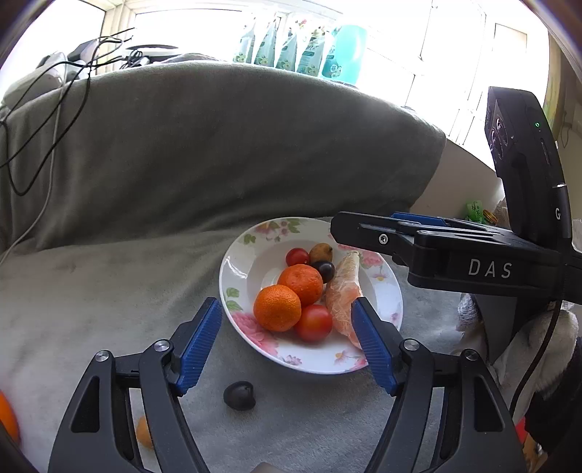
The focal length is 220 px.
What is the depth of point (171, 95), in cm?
16.5
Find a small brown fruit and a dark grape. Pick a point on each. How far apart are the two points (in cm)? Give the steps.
Small brown fruit: at (320, 251), depth ≈ 23.3 cm
Dark grape: at (323, 271), depth ≈ 21.2 cm
Gap in the image plane ≈ 1.8 cm
Depth gap = 23.3 − 21.2 = 2.1 cm
Total distance = √(gap in the image plane² + depth gap²) = √(1.8² + 2.1²) = 2.8 cm
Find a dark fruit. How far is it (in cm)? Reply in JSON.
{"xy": [239, 395], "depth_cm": 12.6}
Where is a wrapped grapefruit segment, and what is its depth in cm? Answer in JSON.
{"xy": [342, 291], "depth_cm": 19.7}
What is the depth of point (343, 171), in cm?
30.7
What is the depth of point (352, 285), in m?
0.194
